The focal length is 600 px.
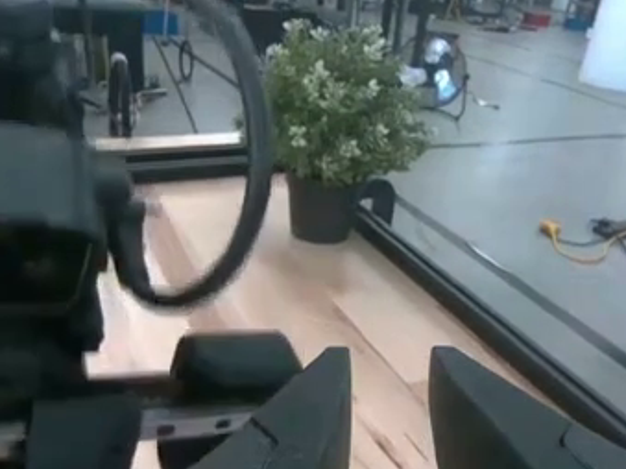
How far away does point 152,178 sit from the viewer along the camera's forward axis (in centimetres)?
75.6

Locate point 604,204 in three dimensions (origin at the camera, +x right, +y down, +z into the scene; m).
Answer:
(1.622, -0.168, 3.276)

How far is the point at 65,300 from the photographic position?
6.97 inches

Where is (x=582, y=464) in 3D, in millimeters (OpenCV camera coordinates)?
(29, 25, 62)

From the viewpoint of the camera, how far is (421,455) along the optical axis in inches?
15.20

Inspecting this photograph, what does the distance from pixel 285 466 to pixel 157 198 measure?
2.229 feet

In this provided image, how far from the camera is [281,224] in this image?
684 millimetres

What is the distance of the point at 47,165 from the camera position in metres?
0.17

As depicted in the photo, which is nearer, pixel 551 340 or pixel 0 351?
pixel 0 351

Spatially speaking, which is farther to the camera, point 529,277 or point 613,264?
point 613,264

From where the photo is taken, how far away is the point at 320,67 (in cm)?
53.8

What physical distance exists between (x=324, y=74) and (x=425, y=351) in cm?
25.5

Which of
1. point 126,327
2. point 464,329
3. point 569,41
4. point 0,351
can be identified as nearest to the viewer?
point 0,351

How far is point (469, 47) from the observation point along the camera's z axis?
5.26 meters

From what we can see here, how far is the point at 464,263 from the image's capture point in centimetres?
256.7

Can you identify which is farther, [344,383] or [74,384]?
[74,384]

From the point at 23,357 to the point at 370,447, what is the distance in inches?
10.49

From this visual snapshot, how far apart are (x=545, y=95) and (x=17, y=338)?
5.29 metres

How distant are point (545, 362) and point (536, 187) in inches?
125.52

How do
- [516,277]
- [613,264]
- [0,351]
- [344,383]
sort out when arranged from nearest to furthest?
[344,383], [0,351], [516,277], [613,264]

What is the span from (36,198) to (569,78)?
5653mm

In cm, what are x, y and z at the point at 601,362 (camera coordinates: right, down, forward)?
(98.3, 43.7, 198.2)

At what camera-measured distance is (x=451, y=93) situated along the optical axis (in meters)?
4.55
